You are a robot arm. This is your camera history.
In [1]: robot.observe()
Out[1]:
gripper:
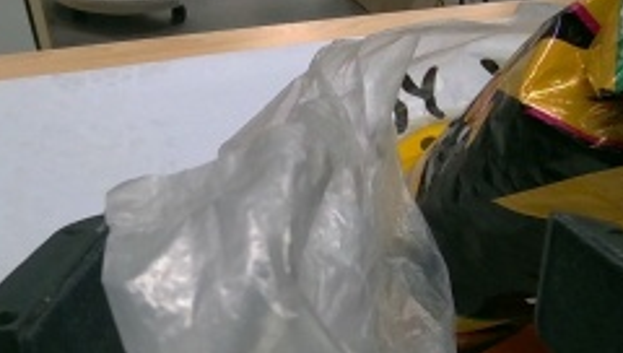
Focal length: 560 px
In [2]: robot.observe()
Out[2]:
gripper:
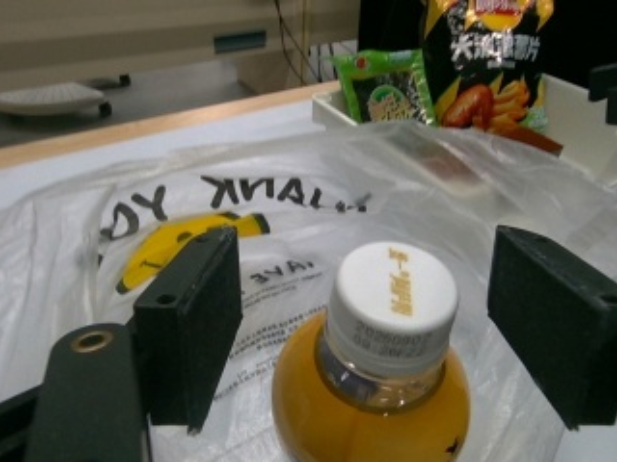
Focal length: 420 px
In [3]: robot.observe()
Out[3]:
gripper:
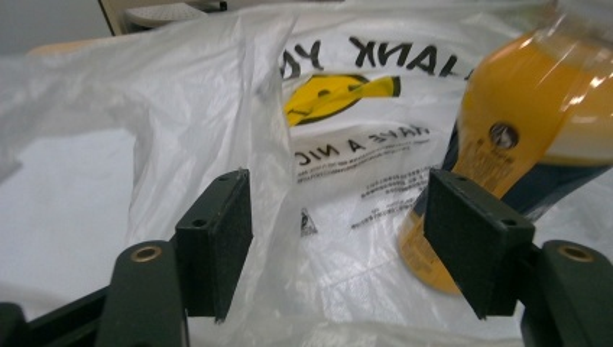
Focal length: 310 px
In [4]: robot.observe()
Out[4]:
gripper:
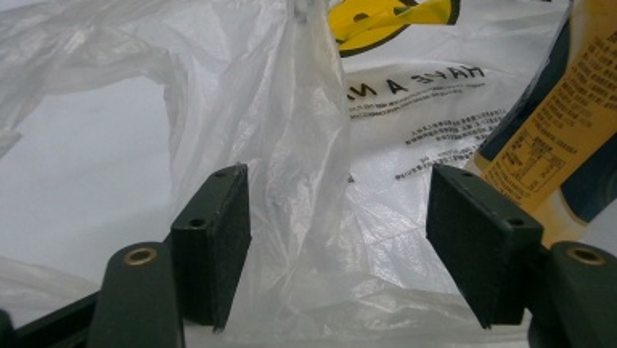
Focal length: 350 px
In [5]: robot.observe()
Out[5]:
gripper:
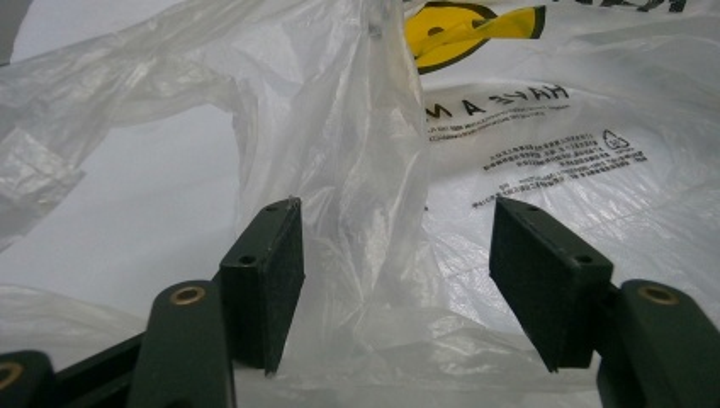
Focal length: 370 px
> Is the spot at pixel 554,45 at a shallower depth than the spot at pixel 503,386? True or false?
False.
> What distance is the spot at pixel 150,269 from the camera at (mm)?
160
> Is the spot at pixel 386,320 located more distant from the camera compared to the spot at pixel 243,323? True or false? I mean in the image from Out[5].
True.
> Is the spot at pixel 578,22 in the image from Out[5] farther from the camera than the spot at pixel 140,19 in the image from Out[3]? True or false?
False.
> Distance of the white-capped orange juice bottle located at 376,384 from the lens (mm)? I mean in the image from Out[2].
106
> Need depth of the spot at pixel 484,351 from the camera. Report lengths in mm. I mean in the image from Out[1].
198
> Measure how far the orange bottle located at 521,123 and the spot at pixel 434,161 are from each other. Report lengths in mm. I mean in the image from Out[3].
156
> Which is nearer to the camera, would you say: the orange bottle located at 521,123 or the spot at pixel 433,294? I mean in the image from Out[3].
orange bottle located at 521,123
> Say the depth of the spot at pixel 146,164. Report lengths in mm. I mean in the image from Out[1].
350
